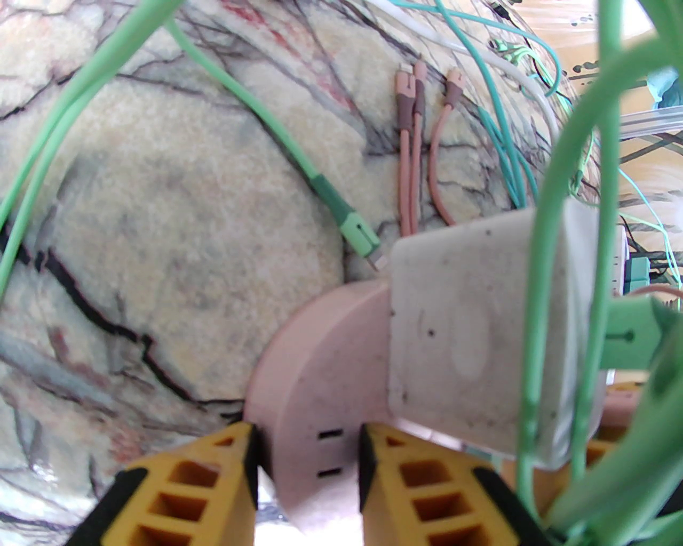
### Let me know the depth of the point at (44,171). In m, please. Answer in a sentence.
Looking through the camera, the point at (44,171) is about 0.076 metres away.

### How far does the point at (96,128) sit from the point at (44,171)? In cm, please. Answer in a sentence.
The point at (44,171) and the point at (96,128) are 2.0 centimetres apart.

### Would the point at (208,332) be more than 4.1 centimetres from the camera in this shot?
yes

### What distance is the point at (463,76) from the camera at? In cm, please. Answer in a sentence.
The z-distance from the camera to the point at (463,76) is 16.7 centimetres.

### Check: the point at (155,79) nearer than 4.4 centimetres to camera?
no

